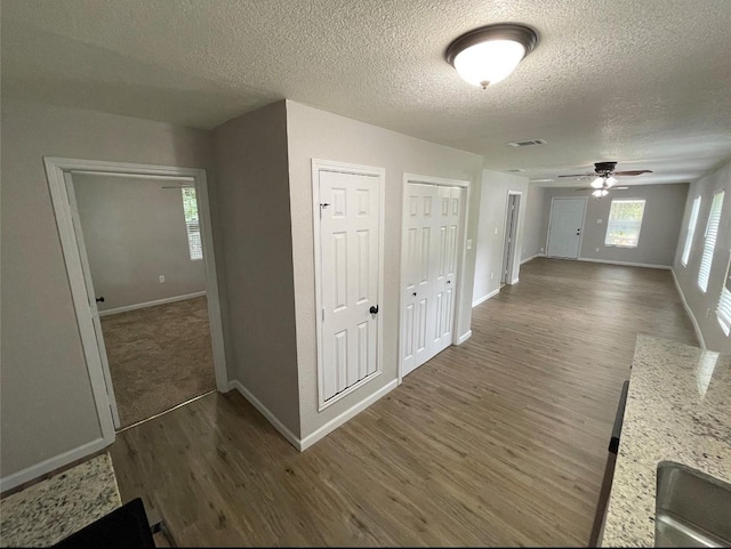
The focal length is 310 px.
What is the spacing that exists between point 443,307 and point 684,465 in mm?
2634

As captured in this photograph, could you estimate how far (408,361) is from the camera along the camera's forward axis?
10.6 feet

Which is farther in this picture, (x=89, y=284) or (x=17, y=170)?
(x=89, y=284)

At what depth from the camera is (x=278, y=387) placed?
2.40 metres

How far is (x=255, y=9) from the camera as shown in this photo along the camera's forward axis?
1008 mm

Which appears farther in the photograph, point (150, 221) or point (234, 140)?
point (150, 221)

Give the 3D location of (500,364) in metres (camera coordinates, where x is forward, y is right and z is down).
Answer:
(3.51, 1.56, 1.04)

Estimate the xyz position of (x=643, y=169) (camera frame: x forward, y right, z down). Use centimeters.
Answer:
(485, 442, -167)

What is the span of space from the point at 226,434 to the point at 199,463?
141 cm

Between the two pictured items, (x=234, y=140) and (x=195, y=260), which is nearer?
(x=234, y=140)

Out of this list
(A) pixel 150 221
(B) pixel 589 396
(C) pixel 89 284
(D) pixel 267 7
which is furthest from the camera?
(A) pixel 150 221

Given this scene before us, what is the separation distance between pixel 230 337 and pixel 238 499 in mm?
2667

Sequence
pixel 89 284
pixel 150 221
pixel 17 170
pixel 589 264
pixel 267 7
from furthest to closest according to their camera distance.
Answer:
pixel 589 264, pixel 150 221, pixel 89 284, pixel 17 170, pixel 267 7

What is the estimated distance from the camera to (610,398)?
9.43ft

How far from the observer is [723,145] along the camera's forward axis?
297 centimetres

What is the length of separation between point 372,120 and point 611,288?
7.05 m

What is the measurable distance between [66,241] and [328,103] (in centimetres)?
192

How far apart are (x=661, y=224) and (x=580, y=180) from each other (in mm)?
3619

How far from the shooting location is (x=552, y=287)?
676 centimetres

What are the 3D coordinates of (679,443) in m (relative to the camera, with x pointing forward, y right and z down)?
(1.15, 1.18, 0.64)

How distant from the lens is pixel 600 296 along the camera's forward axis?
6074mm

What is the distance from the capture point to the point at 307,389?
224 cm

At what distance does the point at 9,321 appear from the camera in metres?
1.86
